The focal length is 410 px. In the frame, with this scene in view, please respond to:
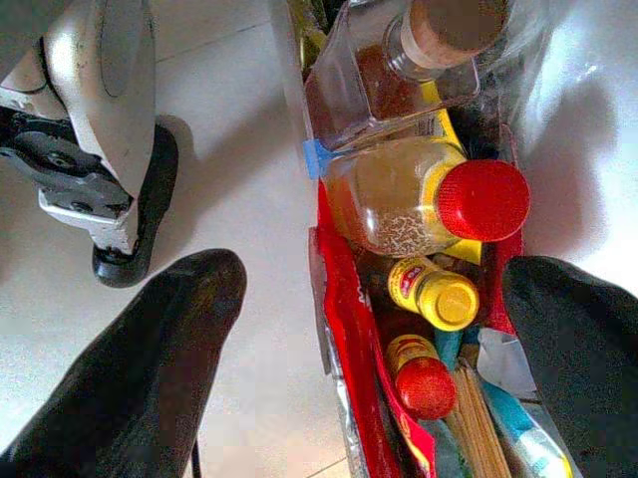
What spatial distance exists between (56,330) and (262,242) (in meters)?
0.293

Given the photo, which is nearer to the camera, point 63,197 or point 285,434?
point 63,197

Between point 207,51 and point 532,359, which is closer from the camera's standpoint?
point 532,359

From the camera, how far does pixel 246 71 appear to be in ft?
1.790

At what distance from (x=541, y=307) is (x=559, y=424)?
23 mm

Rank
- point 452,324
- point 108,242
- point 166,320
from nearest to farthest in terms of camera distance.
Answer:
point 166,320
point 452,324
point 108,242

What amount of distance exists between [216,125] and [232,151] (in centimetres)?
4.0

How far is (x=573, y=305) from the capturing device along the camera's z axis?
0.074 m

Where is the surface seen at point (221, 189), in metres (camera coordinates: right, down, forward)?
(-0.134, -0.061, 0.554)

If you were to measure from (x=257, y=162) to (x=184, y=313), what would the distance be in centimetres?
50.9

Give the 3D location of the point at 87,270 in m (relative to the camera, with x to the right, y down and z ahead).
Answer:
(-0.303, 0.047, 0.525)

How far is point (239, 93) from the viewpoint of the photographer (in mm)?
547

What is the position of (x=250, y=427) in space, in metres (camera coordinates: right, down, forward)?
(-0.099, 0.279, 0.580)

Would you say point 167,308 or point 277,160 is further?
point 277,160

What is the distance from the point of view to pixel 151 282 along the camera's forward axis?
0.075 meters

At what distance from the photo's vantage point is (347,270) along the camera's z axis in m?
0.261

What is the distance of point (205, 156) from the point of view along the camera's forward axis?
54.5 centimetres

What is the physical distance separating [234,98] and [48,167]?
0.336m

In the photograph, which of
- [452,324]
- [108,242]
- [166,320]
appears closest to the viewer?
[166,320]

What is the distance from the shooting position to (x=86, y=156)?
0.232 m

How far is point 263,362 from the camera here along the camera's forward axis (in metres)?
0.573

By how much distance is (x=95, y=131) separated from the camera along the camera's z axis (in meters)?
0.208

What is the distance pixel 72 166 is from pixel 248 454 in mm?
498
